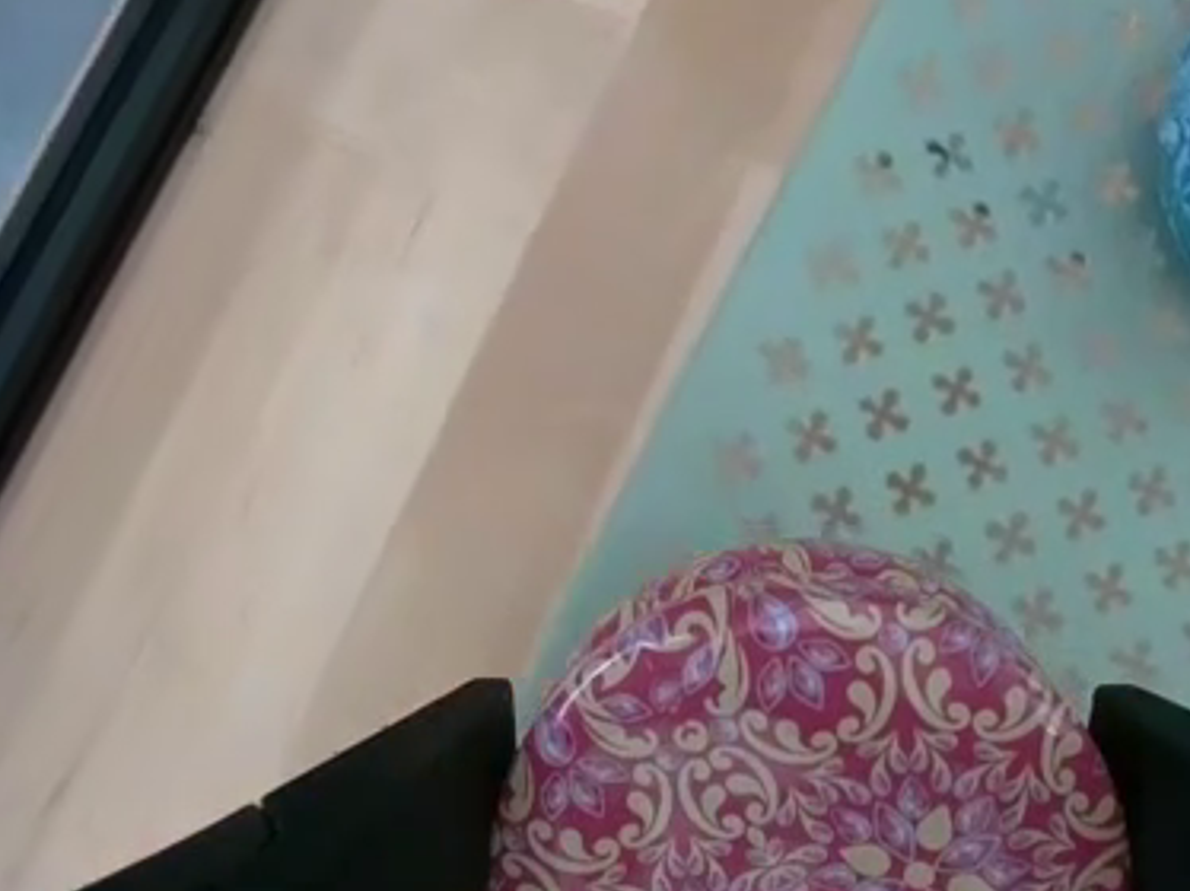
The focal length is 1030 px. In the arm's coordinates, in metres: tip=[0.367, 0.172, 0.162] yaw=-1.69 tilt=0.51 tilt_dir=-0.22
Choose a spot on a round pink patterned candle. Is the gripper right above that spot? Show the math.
Round pink patterned candle: pixel (809, 809)
Where the gripper would land: (798, 727)
Gap right in the picture ≈ 0.000 m
Gap up in the picture ≈ -0.007 m
Picture right, in the arm's axes = (cos(yaw), sin(yaw)) = (cos(-1.69), sin(-1.69)) = (-0.119, -0.993)
Picture up, in the arm's axes = (-sin(yaw), cos(yaw)) = (0.993, -0.119)
Move = gap right * picture right + gap up * picture up = 0.000 * (-0.119, -0.993) + (-0.007) * (0.993, -0.119) = (-0.007, 0.001) m
Target = tip + move = (0.367, 0.172) + (-0.007, 0.001) = (0.360, 0.173) m
Length of the move = sqrt((-0.007)^2 + 0.001^2) = 0.007 m
Lined up (within 0.02 m)? 0.007 < 0.02, so yes
